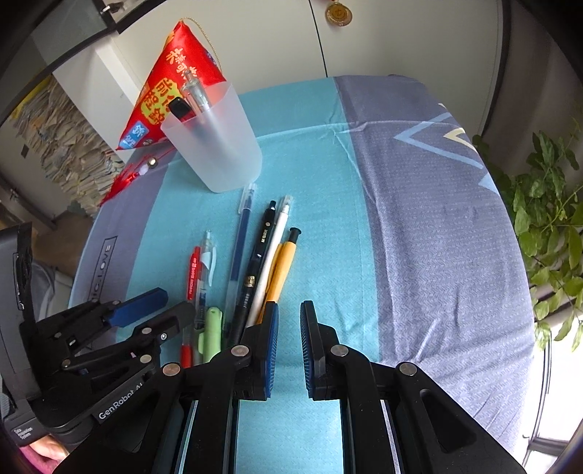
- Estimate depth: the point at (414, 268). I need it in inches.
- 5.7 inches
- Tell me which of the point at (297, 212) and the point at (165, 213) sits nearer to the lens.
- the point at (297, 212)
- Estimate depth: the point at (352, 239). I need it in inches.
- 6.6 inches
